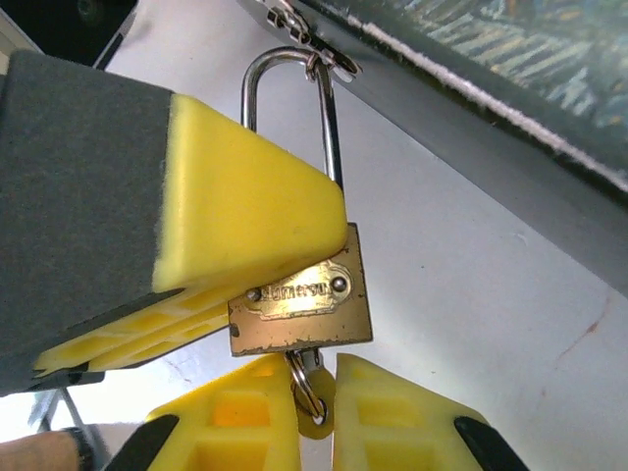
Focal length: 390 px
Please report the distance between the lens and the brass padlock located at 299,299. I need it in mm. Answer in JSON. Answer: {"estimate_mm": 79}
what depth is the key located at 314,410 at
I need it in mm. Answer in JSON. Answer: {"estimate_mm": 81}
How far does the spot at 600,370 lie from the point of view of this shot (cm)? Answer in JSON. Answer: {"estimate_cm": 10.5}
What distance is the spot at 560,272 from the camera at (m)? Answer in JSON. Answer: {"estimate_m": 0.114}
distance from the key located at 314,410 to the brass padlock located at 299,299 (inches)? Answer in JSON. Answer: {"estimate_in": 1.0}
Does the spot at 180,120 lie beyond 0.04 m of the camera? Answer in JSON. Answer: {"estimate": true}
